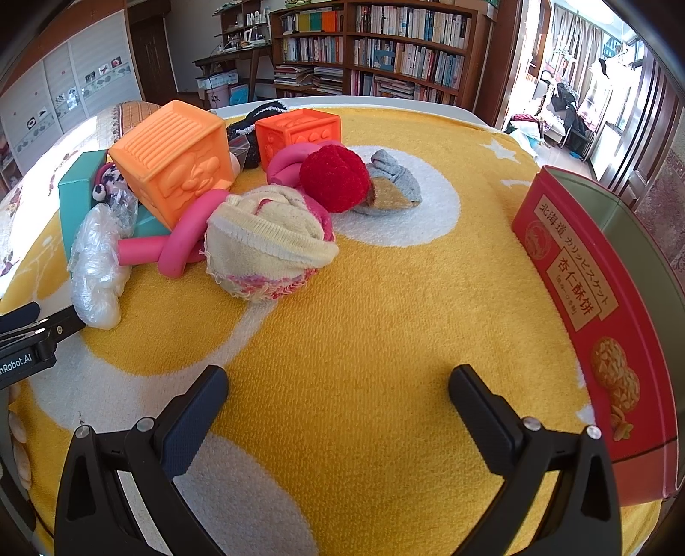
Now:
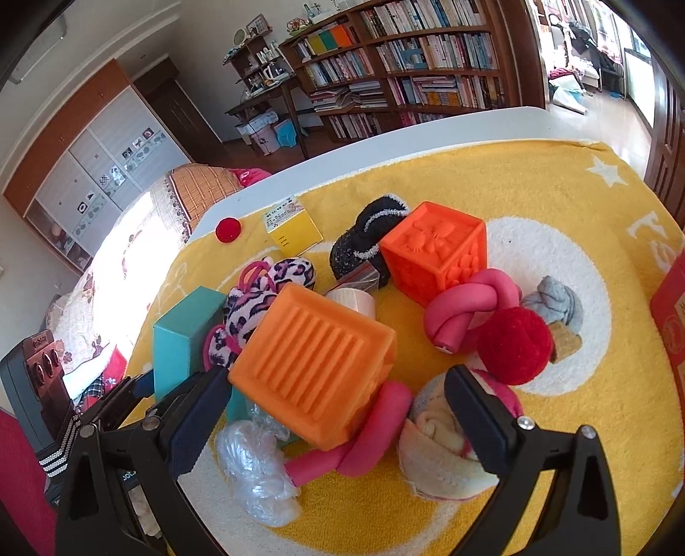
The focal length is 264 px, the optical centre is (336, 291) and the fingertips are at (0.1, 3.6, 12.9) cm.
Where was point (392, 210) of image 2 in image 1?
[275, 107]
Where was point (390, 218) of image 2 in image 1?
[271, 112]
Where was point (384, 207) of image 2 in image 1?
[270, 106]
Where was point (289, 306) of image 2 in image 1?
[166, 112]
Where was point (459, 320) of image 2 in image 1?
[294, 168]
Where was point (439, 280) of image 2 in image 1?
[286, 140]
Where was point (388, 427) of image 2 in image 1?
[204, 208]
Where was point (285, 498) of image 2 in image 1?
[108, 284]
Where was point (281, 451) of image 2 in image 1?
[121, 238]
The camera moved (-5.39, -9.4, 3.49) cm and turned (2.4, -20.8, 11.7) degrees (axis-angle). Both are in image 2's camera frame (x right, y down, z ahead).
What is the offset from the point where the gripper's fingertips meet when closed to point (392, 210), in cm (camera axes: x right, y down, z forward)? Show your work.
Match in image 1: (275, 107)
Lens distortion: too large to triangulate
Depth by eye ≈ 17.8 cm
Right of the camera ≈ 4.0 cm
Down from the camera ≈ -5.8 cm
Offset = (right, down, depth) - fingertips = (4.0, -5.8, 17.8) - (0.1, 3.6, 12.9) = (3.9, -9.4, 4.9) cm
Between the fingers? no
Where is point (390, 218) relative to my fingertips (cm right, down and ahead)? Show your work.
Match in image 1: (271, 112)
Lens distortion: too large to triangulate
Depth by eye ≈ 17.8 cm
Right of the camera ≈ 3.8 cm
Down from the camera ≈ -5.2 cm
Offset = (right, down, depth) - fingertips = (3.8, -5.2, 17.8) - (0.1, 3.6, 12.9) = (3.7, -8.8, 4.9) cm
Between the fingers? no
